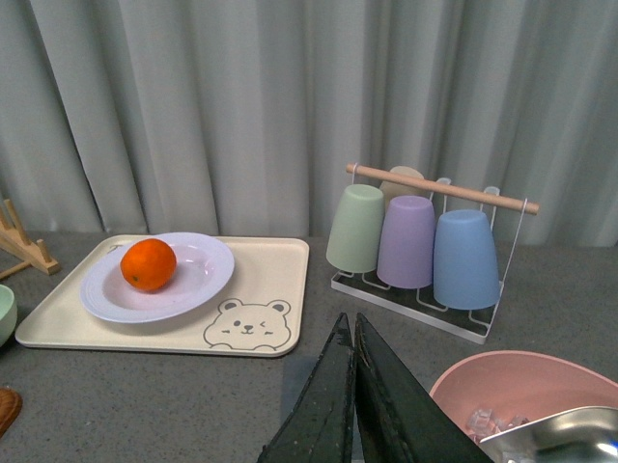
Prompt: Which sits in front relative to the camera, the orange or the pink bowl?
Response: the pink bowl

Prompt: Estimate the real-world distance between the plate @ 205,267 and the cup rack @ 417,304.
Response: 0.340 m

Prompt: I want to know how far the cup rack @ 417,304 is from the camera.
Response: 0.551 m

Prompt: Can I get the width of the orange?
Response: 0.076 m

